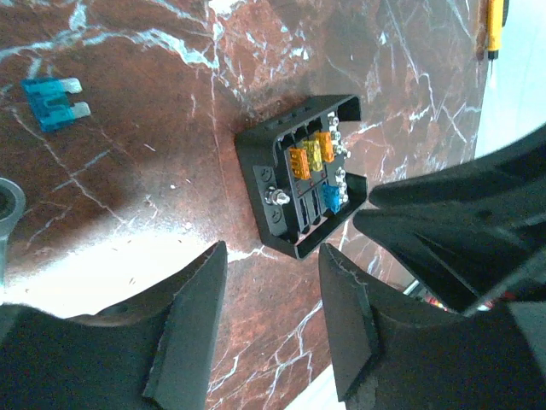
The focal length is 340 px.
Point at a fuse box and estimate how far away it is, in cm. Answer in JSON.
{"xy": [293, 155], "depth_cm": 19.8}
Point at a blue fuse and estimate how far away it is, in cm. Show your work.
Position in the image: (46, 93)
Endpoints: (31, 108), (81, 89)
Apparent size = sqrt((81 - 31)^2 + (108 - 89)^2) = 53 px
True size: about 1.9 cm
Distance = focal length * true size / apparent size = 340 * 1.9 / 53 = 12.2 cm
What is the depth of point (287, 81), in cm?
21.6
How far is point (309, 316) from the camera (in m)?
0.296
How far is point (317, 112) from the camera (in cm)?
20.2
